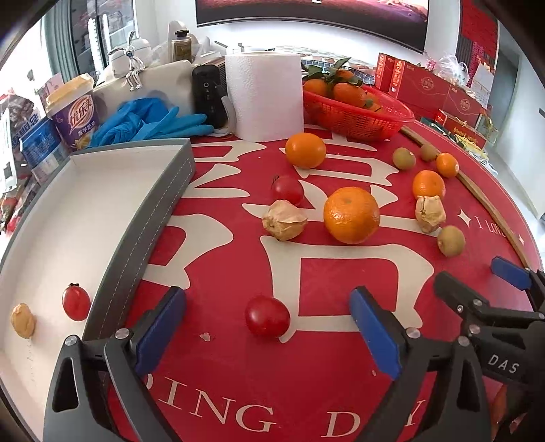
Q: I need the actual distance from the spot at (274,246) to the paper roll located at (264,95), not the on-screen one. If something is missing from the image, reply "missing".
A: approx. 14.7 cm
Q: How much distance lies between the grey-rimmed white tray located at (164,204) and the spot at (279,264), point to point? If something is missing from the image, reply "missing".
A: approx. 9.2 cm
